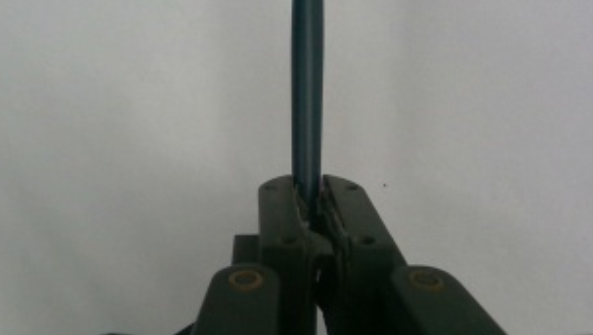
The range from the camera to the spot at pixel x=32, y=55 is 16.8 cm.
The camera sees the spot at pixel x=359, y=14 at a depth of 16.6 cm.
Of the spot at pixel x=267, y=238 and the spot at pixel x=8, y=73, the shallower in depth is the spot at pixel x=267, y=238.
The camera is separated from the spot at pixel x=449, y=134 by 15.6 cm.
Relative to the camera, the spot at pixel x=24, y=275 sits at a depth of 15.3 cm.
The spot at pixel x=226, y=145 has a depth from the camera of 15.9 cm.
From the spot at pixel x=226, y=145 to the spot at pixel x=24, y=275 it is 9.2 cm.
